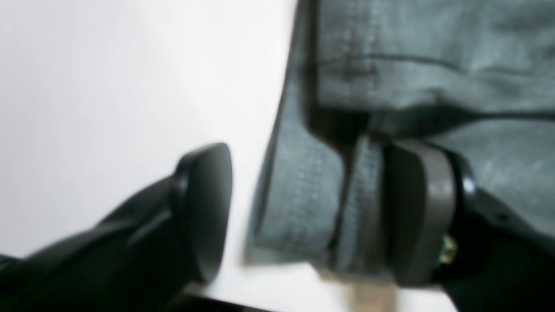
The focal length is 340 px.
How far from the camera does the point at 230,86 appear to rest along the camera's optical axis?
11.2 centimetres

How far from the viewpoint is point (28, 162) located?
0.397ft

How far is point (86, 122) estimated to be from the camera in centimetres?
11.9

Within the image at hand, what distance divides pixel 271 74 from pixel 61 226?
86mm

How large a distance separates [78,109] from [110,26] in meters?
0.029

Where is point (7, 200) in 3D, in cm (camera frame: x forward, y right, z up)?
(12.2, -9.0, -1.5)

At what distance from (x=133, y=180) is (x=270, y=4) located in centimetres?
7.2

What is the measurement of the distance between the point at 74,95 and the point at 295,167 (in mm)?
79

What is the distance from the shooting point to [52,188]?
120 millimetres

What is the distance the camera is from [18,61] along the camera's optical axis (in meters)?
0.122

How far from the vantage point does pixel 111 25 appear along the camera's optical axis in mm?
118

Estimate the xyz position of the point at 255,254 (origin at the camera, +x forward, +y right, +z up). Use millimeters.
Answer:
(109, -7, -32)

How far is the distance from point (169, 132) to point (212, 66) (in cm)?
2.5

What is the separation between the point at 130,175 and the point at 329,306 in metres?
0.078

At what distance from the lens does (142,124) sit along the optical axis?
0.116m

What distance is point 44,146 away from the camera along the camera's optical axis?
0.395 feet

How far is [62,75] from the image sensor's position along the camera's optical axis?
0.120 m

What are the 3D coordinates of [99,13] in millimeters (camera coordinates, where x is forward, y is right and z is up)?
(119, -57, 46)
